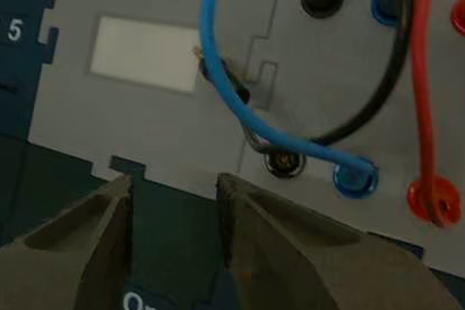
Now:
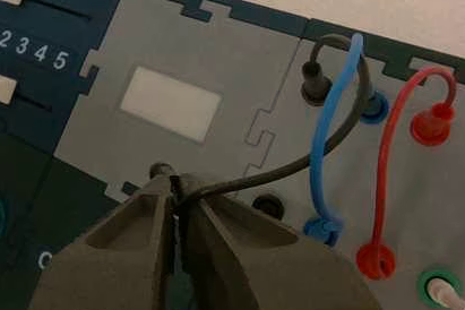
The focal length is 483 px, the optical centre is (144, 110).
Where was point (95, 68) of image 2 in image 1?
[54, 30]
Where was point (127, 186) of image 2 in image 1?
[115, 161]
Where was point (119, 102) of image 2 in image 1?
[88, 64]
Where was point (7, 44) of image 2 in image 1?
out of view
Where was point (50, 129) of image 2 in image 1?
[18, 112]
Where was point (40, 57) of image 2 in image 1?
out of view
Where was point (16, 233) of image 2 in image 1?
[5, 237]
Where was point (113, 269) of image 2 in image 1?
on the gripper
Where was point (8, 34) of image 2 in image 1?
out of view
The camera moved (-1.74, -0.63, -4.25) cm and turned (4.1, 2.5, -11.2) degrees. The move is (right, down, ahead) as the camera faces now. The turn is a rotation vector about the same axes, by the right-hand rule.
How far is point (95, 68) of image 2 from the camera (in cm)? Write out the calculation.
Match in image 1: (54, 30)
Lens distortion: small
Without the rotation = (54, 30) rotated by (-4.1, -2.5, 11.2) degrees = (47, 47)
Shift in x = 47 - 95 = -48 px
Pixels from centre = 47 - 144 = -97 px
Depth = (focal length · move right - pixels from centre · move ahead) / shift = (483 · (-1.74) - (-97) · (-4.25)) / (-48) = (-840.42 - 412.25) / (-48) = -1252.67 / (-48) = 26.1 cm
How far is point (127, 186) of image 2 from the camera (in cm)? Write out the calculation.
Match in image 1: (115, 161)
Lens distortion: small
Without the rotation = (115, 161) rotated by (-4.1, -2.5, 11.2) degrees = (81, 188)
Shift in x = 81 - 127 = -46 px
Pixels from centre = 81 - 144 = -63 px
Depth = (focal length · move right - pixels from centre · move ahead) / shift = (483 · (-1.74) - (-63) · (-4.25)) / (-46) = (-840.42 - 267.75) / (-46) = -1108.17 / (-46) = 24.1 cm
